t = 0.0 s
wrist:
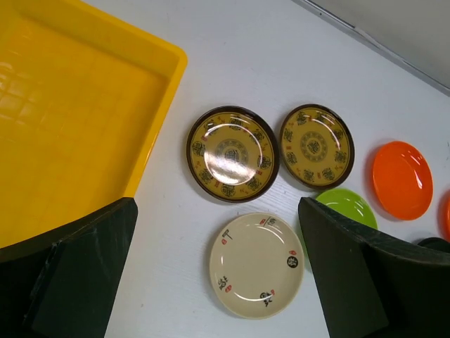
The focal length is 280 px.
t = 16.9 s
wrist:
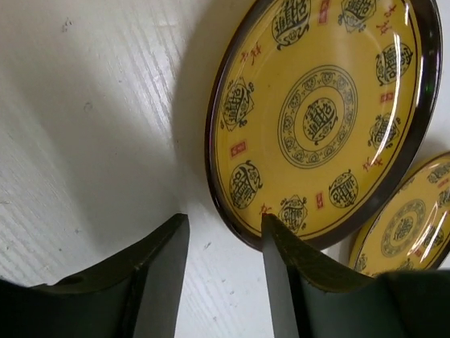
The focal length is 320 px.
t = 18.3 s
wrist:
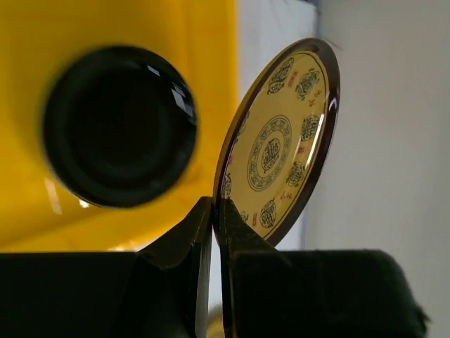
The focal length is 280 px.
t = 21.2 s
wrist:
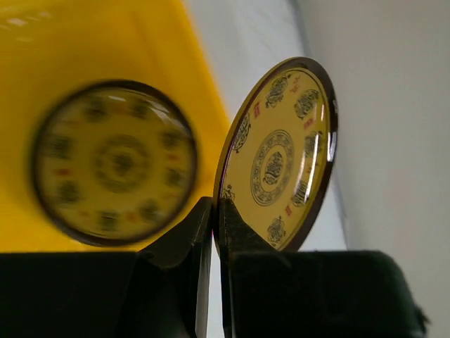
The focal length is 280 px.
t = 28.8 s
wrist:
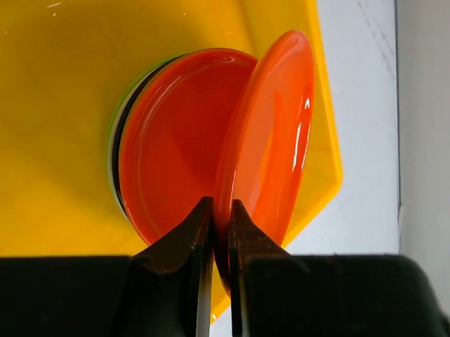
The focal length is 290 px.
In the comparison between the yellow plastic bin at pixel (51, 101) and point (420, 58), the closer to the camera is the yellow plastic bin at pixel (51, 101).
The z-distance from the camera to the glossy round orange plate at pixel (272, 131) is 19.7 centimeters.
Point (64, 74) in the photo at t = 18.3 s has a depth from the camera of 22.0 centimeters.
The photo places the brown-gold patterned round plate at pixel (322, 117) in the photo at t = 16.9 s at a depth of 16.7 centimeters.
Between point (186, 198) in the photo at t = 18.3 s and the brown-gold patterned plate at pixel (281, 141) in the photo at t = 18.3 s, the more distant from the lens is point (186, 198) in the photo at t = 18.3 s.
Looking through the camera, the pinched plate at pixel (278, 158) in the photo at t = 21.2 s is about 17.7 centimeters away.
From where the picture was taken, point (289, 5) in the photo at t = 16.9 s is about 13.1 centimeters away.
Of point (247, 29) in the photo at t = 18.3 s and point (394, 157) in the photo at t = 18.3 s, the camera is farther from point (394, 157) in the photo at t = 18.3 s.
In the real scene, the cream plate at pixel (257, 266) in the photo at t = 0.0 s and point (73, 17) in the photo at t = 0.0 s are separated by 42.1 centimeters, point to point.
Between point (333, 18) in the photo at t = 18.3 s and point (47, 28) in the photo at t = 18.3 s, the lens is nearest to point (47, 28) in the photo at t = 18.3 s.
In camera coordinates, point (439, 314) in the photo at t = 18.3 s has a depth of 45.8 centimeters.
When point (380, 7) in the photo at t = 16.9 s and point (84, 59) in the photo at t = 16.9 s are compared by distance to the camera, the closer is point (84, 59) in the photo at t = 16.9 s.
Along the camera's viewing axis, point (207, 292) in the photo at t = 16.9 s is 18.1 centimeters out.
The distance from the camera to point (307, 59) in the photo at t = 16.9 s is 15.0 centimeters.
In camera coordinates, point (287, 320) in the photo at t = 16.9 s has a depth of 7.0 centimeters.
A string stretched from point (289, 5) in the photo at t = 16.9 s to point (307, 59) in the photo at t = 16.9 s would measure 2.7 centimeters.
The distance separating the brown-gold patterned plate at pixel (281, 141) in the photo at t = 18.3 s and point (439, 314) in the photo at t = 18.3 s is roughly 49.1 centimeters.
